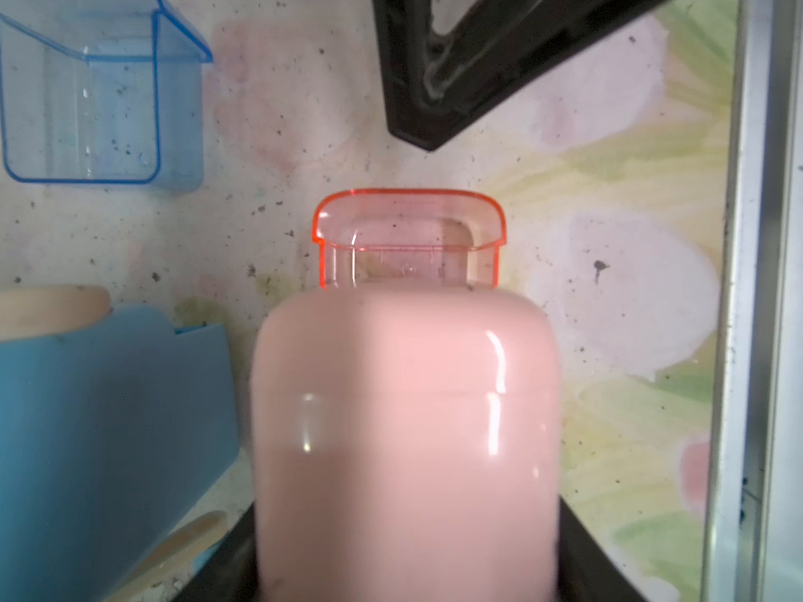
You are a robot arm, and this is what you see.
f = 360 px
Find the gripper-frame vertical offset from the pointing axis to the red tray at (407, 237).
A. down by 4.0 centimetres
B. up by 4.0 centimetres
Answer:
B.
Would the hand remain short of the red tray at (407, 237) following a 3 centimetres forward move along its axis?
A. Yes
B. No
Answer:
A.
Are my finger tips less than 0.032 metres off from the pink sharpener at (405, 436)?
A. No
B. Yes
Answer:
A.
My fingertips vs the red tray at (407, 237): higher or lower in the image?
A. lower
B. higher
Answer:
A.
